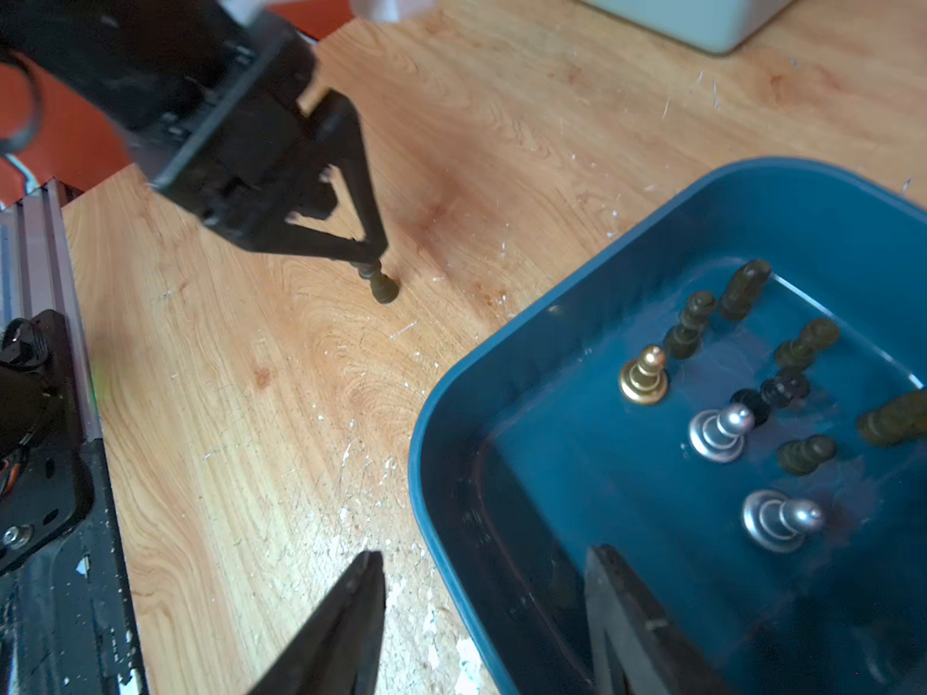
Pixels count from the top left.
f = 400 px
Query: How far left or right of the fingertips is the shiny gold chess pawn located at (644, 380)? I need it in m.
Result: Right by 0.085 m
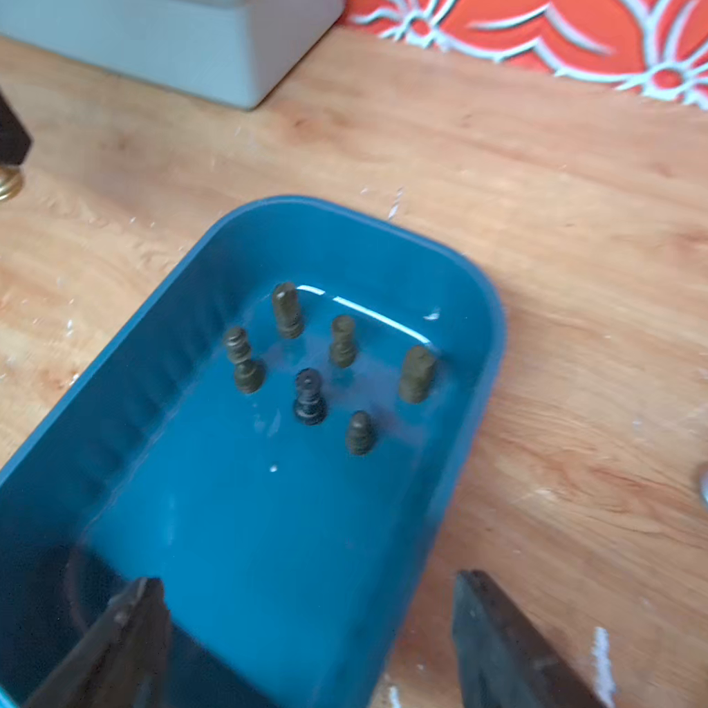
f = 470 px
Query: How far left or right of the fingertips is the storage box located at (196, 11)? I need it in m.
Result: Left by 0.093 m
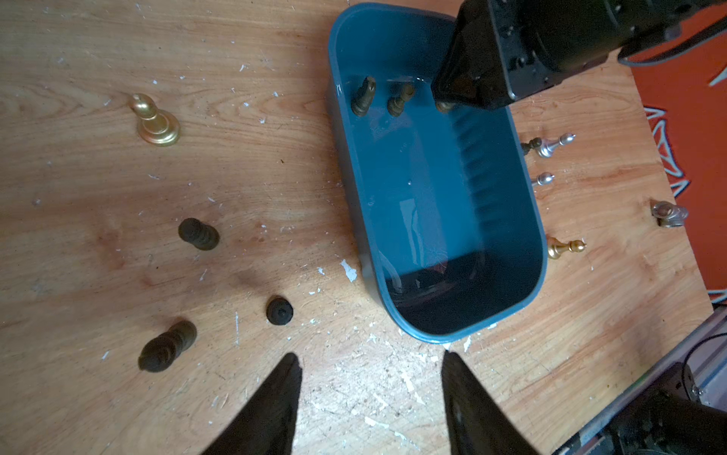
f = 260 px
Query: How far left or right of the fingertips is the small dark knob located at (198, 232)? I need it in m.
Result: Left by 0.100 m
